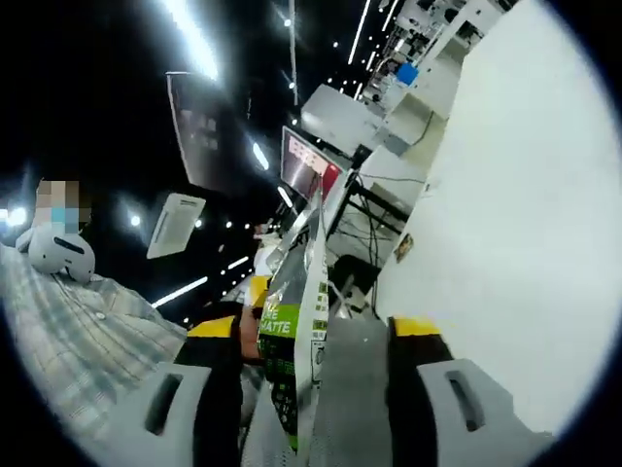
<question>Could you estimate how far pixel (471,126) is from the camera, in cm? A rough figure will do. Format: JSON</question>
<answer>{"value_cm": 33}</answer>
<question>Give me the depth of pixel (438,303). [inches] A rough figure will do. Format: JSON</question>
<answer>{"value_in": 9}</answer>
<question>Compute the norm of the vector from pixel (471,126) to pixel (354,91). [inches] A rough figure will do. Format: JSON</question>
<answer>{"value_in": 234}</answer>
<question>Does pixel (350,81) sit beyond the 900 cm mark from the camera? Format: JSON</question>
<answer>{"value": false}</answer>
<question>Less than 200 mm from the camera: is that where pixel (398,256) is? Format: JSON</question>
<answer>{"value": false}</answer>
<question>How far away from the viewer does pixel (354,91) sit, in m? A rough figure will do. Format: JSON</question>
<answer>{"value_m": 4.89}</answer>
